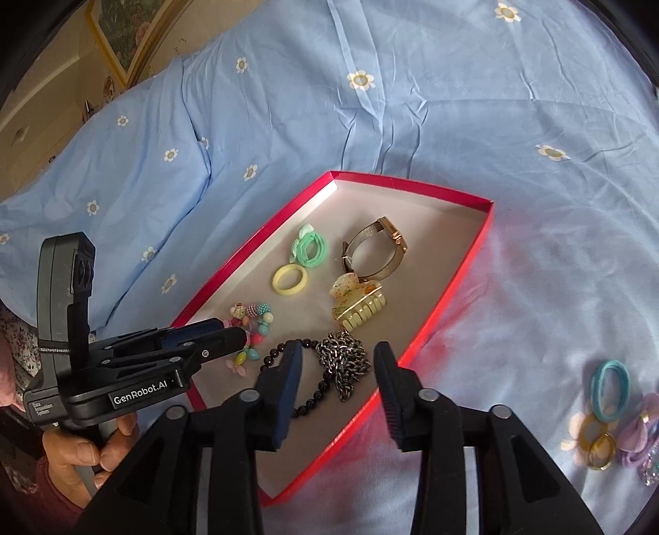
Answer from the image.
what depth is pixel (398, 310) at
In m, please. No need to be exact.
0.18 metres

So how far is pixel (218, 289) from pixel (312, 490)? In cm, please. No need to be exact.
22 centimetres

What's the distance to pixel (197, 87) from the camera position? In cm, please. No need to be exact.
51 centimetres

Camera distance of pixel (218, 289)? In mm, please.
260 millimetres

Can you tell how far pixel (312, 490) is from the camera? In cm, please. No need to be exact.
12 centimetres

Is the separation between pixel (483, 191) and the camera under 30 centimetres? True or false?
true

